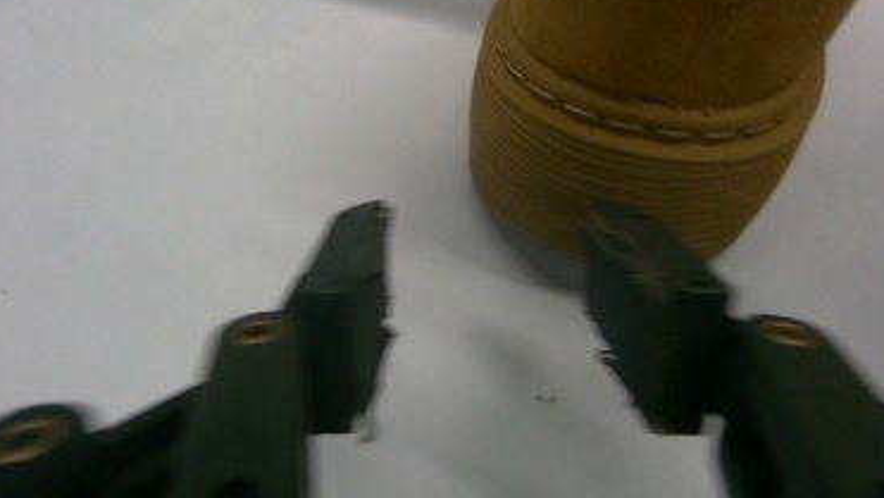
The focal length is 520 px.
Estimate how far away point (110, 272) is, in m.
0.152
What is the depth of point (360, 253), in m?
0.082
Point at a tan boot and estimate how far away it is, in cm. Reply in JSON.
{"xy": [663, 25], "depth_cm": 9.7}
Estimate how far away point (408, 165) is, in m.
0.171
